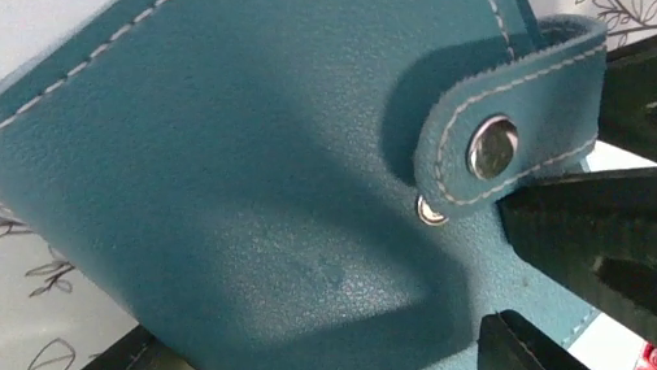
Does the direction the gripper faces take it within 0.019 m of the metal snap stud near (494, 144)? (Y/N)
N
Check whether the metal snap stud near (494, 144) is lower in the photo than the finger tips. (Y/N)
N
